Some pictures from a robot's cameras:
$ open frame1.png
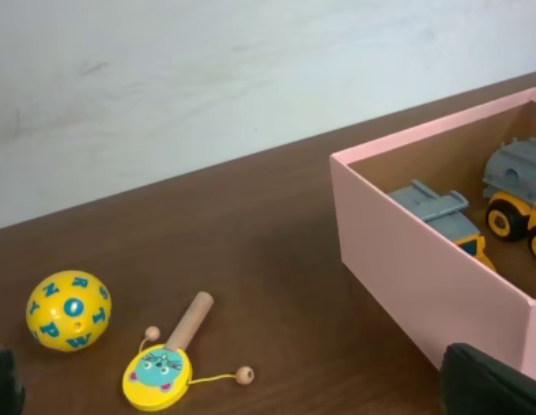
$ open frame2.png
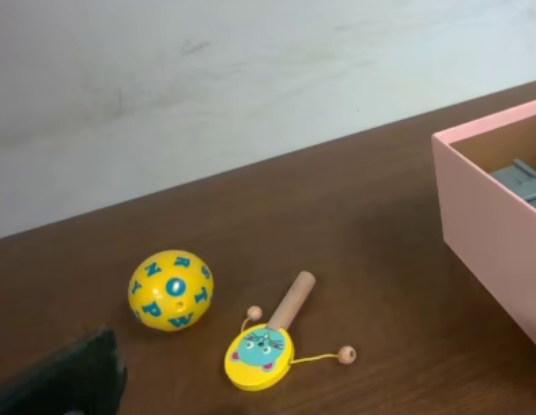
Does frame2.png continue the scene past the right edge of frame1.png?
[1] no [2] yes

1

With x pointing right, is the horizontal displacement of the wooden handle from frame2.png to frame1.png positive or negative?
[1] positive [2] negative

2

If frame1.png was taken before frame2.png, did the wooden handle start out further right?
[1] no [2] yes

1

